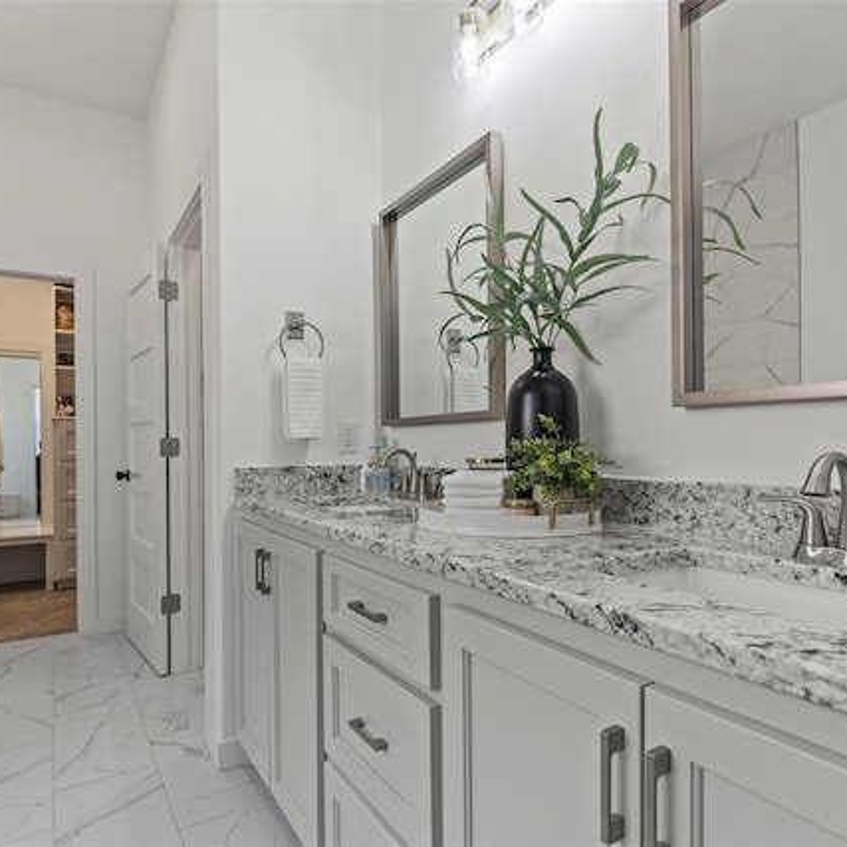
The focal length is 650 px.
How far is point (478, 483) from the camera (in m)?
1.325
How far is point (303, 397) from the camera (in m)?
2.113
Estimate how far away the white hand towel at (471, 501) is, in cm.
131.1
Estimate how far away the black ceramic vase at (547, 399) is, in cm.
139.2
